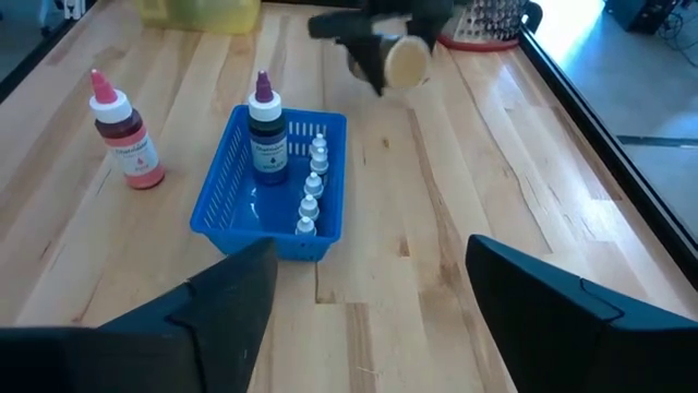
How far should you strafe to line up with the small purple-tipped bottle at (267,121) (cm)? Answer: Left: 7.9 cm.
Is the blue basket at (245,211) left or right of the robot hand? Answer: Left.
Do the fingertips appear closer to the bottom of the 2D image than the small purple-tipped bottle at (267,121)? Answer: Yes.
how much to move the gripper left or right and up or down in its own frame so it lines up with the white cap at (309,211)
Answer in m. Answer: Left: 0.043 m / down: 0.061 m.
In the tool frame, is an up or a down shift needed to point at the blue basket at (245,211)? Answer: Down.
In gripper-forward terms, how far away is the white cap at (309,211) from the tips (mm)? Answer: ~179 mm.
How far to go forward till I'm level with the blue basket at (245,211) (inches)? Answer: ~8.7 in.
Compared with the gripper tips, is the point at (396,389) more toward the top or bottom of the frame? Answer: Bottom.
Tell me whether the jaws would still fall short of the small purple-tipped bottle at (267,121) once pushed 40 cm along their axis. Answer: No.
